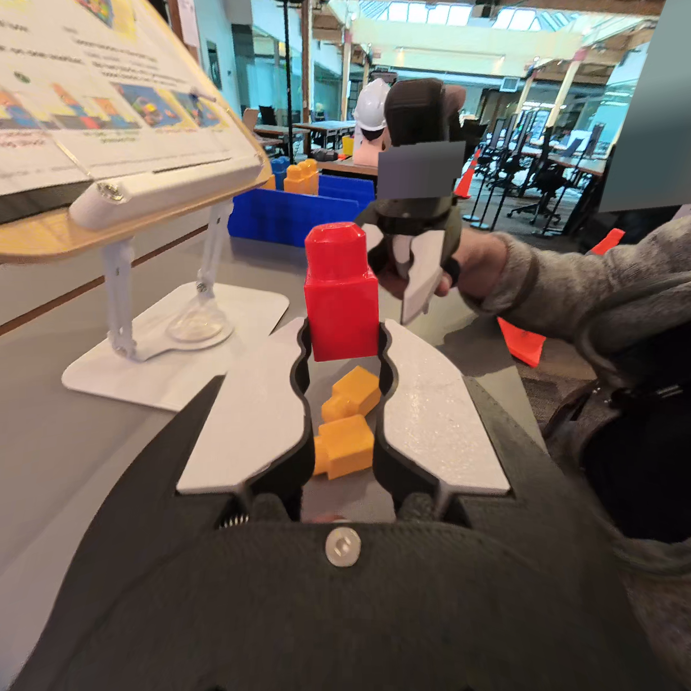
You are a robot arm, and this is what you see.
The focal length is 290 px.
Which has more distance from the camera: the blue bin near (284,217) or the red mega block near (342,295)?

blue bin

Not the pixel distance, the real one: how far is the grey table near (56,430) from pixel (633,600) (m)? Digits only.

0.451

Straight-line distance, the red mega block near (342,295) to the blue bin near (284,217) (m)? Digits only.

0.502

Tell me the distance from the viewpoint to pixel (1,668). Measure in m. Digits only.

0.141

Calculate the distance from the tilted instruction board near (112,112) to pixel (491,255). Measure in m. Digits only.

0.356

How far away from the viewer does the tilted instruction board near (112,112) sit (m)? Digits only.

0.213

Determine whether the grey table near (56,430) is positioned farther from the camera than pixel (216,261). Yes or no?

No.

